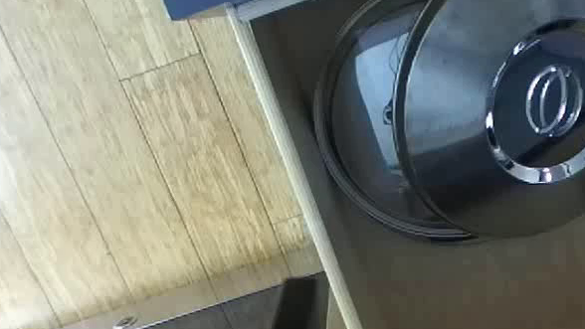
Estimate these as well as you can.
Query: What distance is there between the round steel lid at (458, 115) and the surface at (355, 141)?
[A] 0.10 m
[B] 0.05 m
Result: A
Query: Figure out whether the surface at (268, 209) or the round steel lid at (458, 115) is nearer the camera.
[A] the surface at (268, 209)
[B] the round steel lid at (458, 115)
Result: B
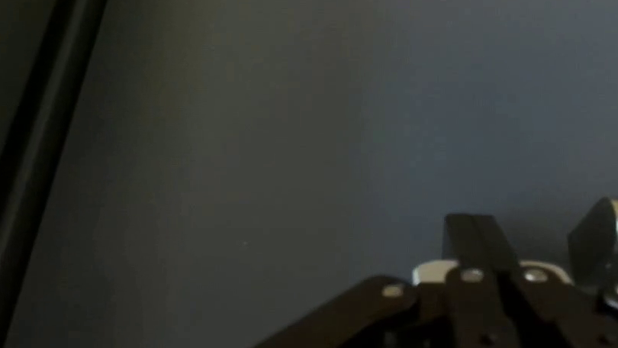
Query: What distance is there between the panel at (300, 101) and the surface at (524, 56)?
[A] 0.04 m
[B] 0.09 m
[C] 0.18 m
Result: B
